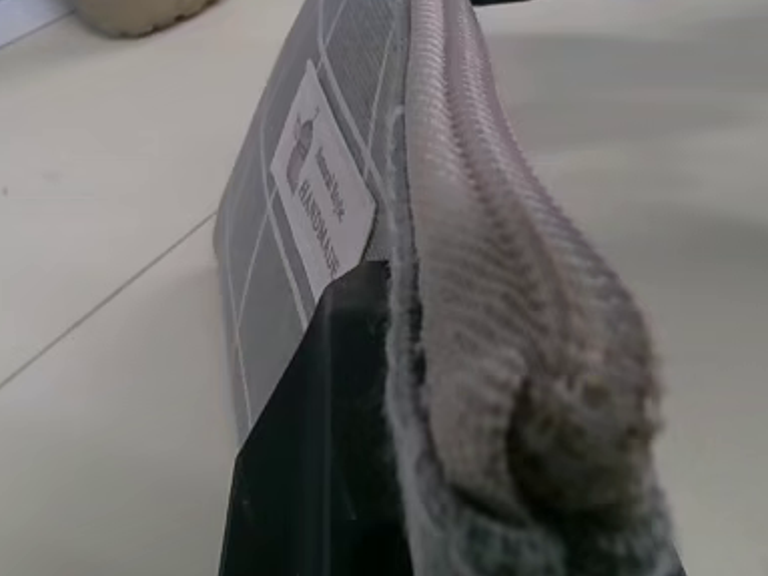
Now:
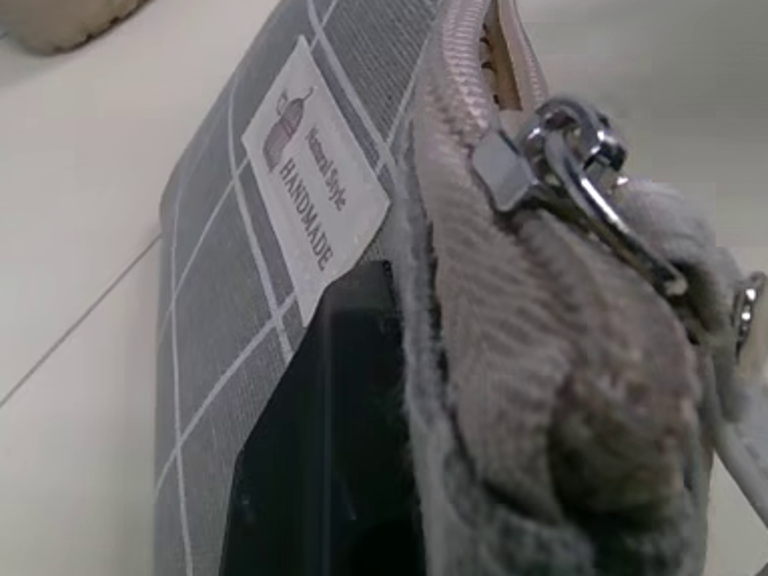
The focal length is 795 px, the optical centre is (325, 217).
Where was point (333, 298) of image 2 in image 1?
on the gripper
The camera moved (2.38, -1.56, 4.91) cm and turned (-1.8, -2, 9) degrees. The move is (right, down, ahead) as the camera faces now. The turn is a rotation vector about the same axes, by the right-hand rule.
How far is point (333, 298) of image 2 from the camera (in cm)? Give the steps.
Match in image 1: it moves with the camera, so can't triangulate
Depth by eye ≈ 7.5 cm
